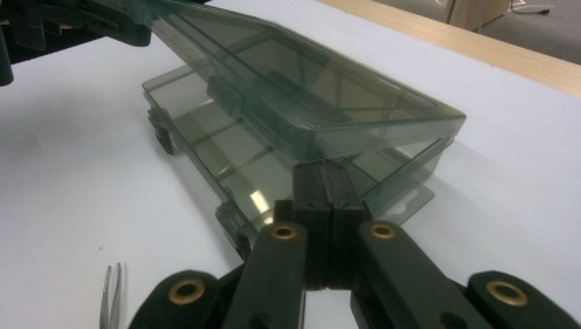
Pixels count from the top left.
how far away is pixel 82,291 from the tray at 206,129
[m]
0.143
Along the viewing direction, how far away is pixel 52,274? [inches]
7.1
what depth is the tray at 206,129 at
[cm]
25.8
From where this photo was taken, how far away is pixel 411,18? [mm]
411
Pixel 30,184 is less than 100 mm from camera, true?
no
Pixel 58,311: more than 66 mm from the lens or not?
yes
